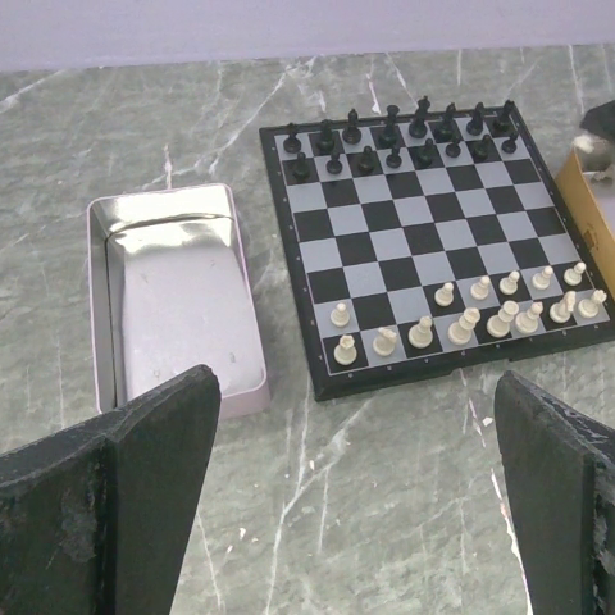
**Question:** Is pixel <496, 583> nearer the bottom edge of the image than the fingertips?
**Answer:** Yes.

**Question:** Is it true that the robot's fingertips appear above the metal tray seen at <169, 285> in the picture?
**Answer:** No.

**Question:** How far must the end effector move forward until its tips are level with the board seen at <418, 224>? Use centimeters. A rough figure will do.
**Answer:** 31 centimeters.

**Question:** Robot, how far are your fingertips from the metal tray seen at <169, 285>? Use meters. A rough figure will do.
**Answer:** 0.37 meters.

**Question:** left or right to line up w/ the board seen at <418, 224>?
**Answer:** Right.

